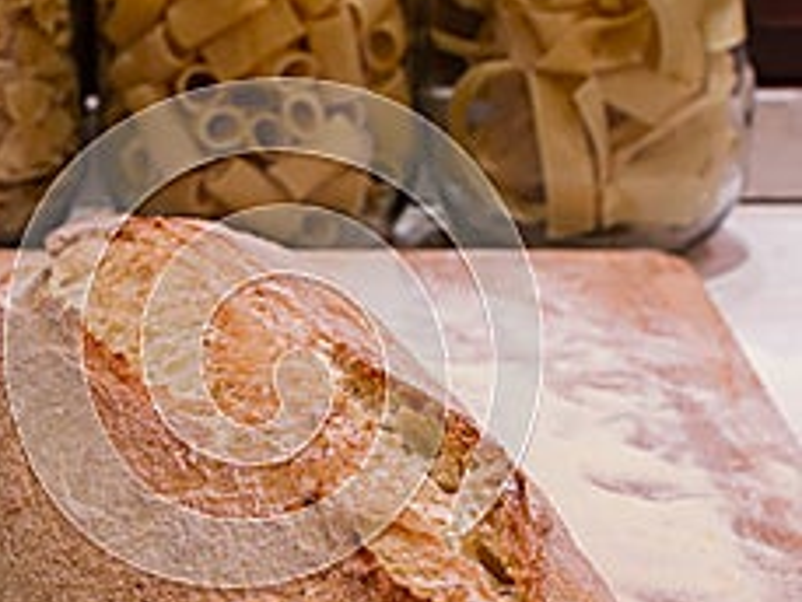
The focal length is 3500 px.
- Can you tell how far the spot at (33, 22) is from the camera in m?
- Maybe 1.24 m.
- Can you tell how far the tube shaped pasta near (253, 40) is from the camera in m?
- Maybe 1.22 m.
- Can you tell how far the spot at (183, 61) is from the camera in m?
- Maybe 1.24 m.
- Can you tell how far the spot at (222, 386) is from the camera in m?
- Maybe 0.94 m.
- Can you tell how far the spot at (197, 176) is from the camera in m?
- Maybe 1.23 m.
